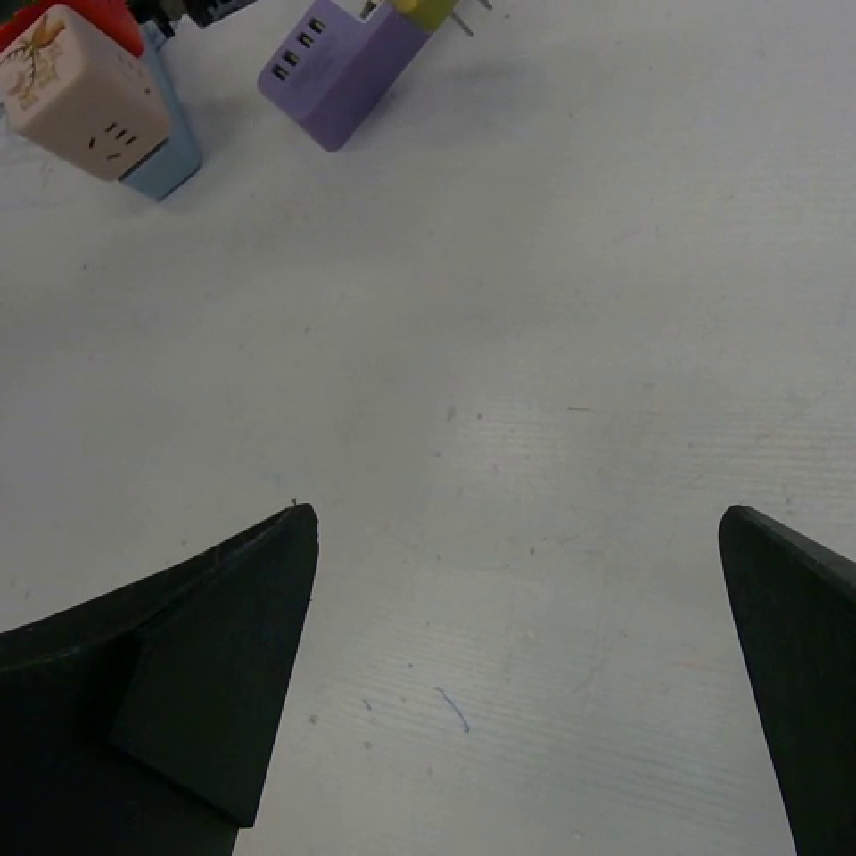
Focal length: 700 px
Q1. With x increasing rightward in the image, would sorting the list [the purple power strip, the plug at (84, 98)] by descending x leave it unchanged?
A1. Yes

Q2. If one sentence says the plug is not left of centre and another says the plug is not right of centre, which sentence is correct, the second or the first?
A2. The second

